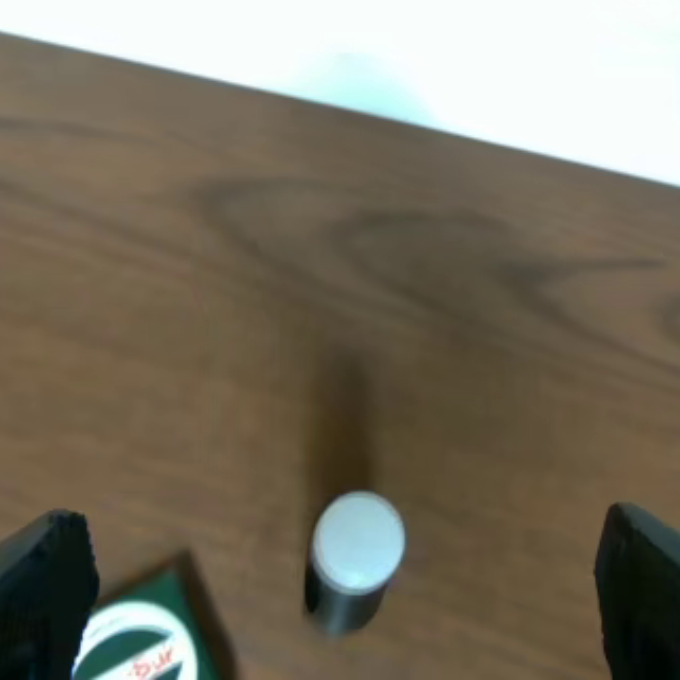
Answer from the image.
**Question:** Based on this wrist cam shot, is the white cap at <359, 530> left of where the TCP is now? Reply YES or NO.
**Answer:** NO

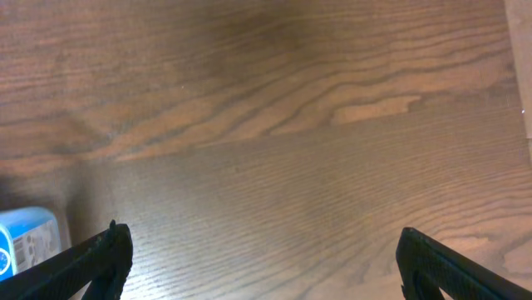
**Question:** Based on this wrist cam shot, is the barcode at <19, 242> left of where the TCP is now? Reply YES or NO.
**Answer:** YES

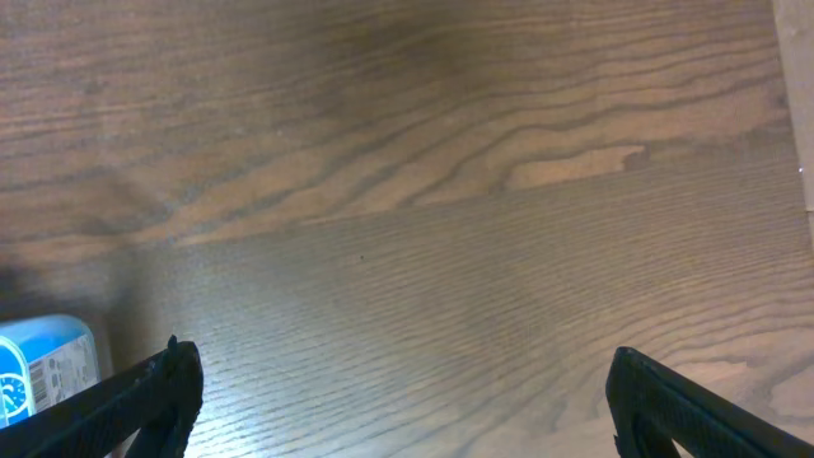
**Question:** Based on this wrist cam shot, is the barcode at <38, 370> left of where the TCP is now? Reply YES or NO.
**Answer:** YES

